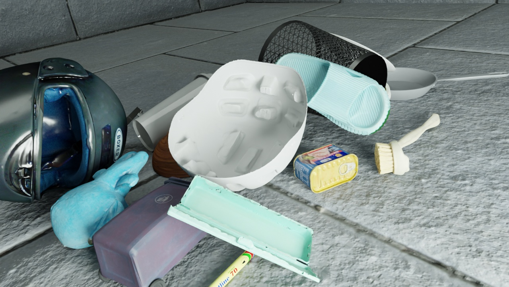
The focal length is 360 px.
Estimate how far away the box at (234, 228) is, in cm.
46.2
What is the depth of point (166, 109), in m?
0.81
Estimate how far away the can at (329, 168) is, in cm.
64.6
